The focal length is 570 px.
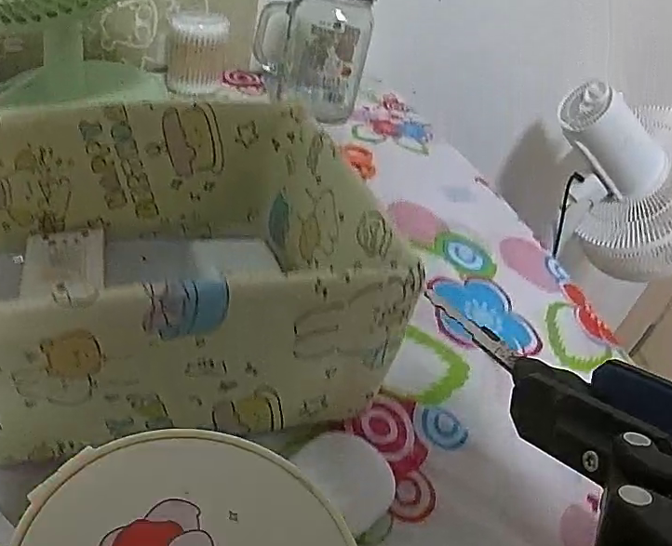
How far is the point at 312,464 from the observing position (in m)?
0.24

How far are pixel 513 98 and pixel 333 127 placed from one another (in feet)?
1.35

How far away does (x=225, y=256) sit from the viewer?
302mm

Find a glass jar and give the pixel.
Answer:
(332, 33)

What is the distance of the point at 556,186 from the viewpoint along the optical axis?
999 millimetres

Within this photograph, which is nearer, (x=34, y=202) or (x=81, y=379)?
(x=81, y=379)

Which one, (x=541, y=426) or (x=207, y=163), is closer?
(x=541, y=426)

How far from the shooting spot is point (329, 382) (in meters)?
0.25

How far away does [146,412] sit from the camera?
8.45 inches

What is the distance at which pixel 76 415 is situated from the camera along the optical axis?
0.20 m

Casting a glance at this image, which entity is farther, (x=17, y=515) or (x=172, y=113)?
(x=172, y=113)

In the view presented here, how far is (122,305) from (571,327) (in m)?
0.34

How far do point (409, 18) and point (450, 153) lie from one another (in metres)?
0.23

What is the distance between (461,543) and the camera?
24.8 cm

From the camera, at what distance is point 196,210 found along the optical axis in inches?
13.28

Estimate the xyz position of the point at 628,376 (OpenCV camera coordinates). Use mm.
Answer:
(95, 27, 165)

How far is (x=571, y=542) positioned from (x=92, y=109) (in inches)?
13.42

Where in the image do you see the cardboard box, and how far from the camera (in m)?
[160, 350], 0.191 m

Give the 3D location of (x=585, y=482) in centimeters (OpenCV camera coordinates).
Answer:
(15.2, 11.1, 29.8)

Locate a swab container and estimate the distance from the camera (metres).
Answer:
(197, 52), 0.517 metres
